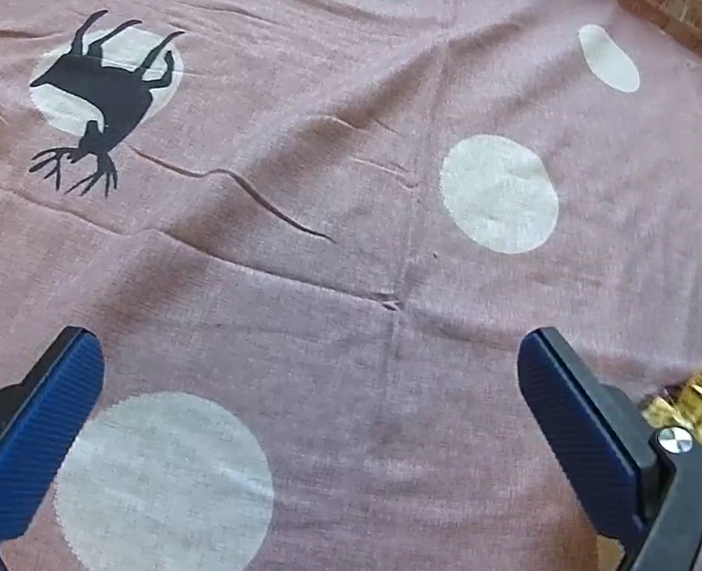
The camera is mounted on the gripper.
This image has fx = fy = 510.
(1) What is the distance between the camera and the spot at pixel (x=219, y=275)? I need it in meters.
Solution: 0.181
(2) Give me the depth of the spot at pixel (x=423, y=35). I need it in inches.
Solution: 10.6
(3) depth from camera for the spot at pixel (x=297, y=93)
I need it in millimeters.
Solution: 225
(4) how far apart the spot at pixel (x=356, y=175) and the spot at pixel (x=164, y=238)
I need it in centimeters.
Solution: 8.8
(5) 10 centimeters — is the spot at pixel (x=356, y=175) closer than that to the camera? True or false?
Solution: false
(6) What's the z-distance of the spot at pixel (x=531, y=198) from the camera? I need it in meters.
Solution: 0.246
